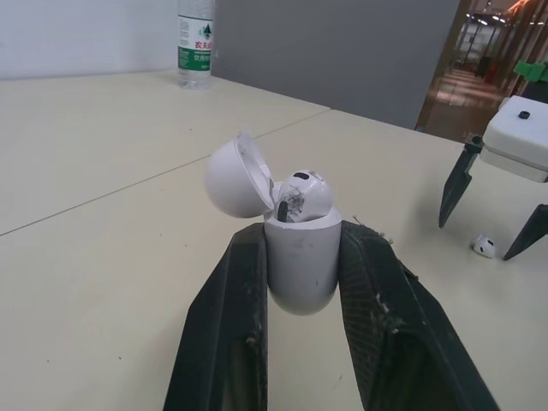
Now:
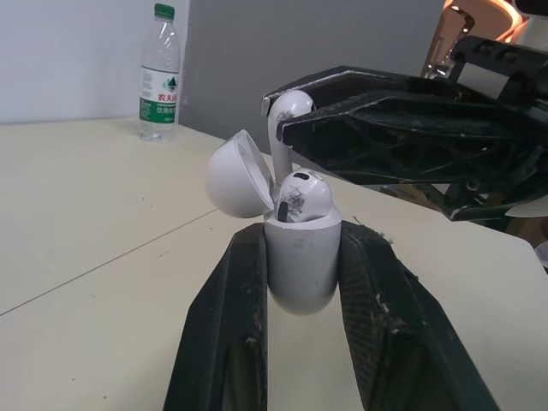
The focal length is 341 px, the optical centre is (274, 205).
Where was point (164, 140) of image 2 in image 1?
[201, 88]
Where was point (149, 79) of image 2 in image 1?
[186, 27]
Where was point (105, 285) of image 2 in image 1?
[168, 187]
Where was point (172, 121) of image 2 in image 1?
[208, 68]
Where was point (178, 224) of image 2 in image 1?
hidden
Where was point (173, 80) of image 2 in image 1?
[208, 27]
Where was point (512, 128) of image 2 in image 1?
out of view
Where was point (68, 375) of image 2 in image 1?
[151, 238]
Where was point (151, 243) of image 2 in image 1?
[201, 162]
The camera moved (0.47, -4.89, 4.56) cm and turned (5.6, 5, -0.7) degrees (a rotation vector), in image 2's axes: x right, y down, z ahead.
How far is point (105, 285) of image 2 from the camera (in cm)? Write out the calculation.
Match in image 1: (168, 187)
Lens distortion: small
Corrected for the turn = (168, 187) rotated by (-5.6, -5, 0.7) degrees = (134, 219)
Shift in y = 219 − 285 = -66 px
Pixels from centre = 219 − 205 = 14 px
Depth = (focal length × move down − pixels from centre × move ahead) ÷ shift = (341 × (-4.89) − 14 × 4.56) ÷ (-66) = (-1667.49 − 63.84) ÷ (-66) = -1731.33 ÷ (-66) = 26.2 cm
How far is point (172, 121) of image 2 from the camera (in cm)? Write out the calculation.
Match in image 1: (208, 68)
Lens distortion: small
Corrected for the turn = (208, 68) rotated by (-5.6, -5, 0.7) degrees = (181, 102)
Shift in y = 102 − 121 = -19 px
Pixels from centre = 102 − 205 = -103 px
Depth = (focal length × move down − pixels from centre × move ahead) ÷ shift = (341 × (-4.89) − (-103) × 4.56) ÷ (-19) = (-1667.49 − (-469.68)) ÷ (-19) = -1197.81 ÷ (-19) = 63.0 cm
